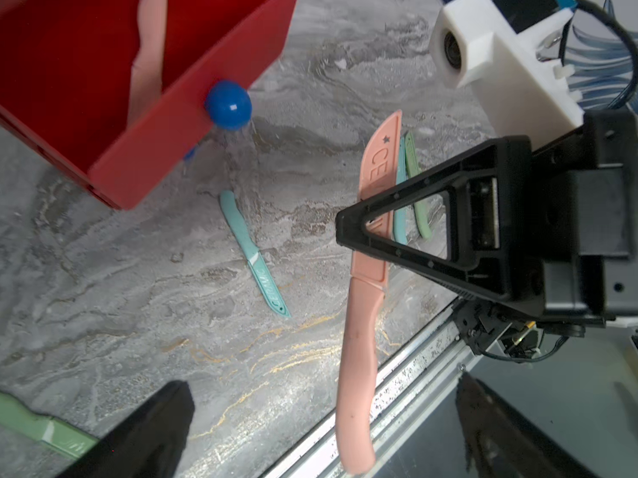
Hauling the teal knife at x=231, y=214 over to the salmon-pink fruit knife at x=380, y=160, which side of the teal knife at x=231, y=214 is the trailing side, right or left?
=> Left
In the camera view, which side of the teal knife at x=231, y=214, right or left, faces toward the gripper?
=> Right
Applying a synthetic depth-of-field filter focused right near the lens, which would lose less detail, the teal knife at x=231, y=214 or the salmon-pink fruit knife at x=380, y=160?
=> The salmon-pink fruit knife
